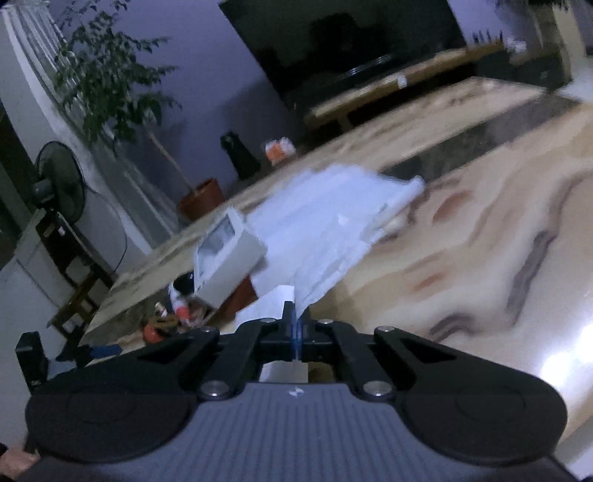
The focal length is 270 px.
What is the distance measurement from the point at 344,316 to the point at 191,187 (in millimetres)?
1212

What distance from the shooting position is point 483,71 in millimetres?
948

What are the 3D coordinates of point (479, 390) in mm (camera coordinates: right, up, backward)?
(43, -35, -47)

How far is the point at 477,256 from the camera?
0.194 meters

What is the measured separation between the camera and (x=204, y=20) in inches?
43.99

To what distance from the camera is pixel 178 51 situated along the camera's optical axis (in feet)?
3.920

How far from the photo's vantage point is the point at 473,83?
0.522m

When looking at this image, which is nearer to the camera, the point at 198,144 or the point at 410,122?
the point at 410,122

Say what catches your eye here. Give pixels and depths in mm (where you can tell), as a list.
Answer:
- fan [55, 182]
- white tissue sheet [326, 237]
- white box [230, 259]: 273 mm

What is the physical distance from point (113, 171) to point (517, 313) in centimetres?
156.5

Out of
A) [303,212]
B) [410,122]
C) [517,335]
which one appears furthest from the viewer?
[410,122]

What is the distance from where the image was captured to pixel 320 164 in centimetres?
56.1

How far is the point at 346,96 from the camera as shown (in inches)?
42.47

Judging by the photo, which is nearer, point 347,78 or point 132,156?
point 347,78

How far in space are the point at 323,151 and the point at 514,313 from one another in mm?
555

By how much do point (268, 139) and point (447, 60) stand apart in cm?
105.7

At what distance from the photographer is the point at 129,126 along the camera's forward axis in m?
1.190

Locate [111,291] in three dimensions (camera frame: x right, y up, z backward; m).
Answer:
(-0.592, -0.161, -0.730)
